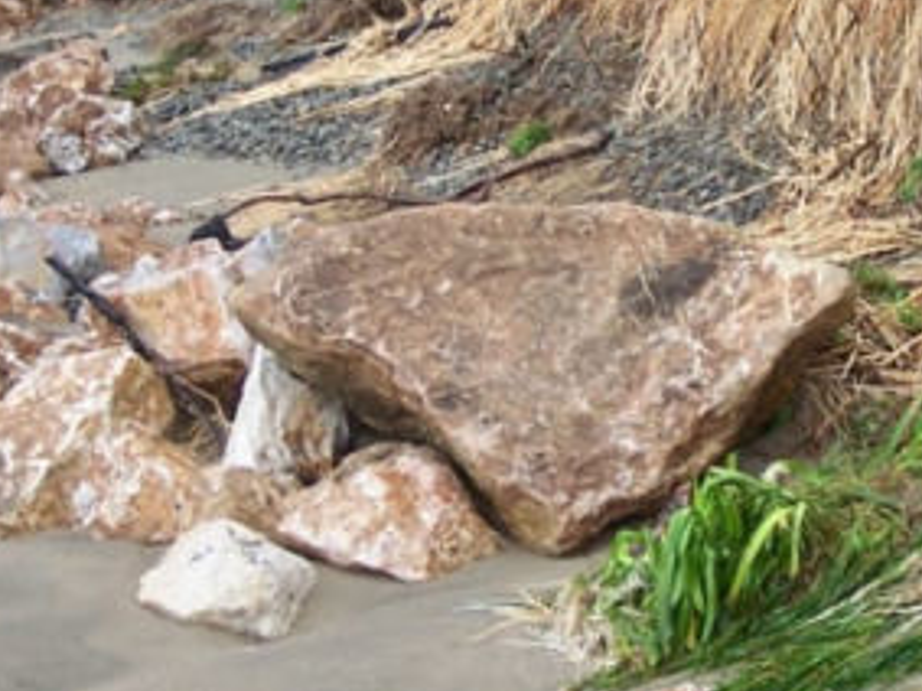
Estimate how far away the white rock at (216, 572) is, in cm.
487.9
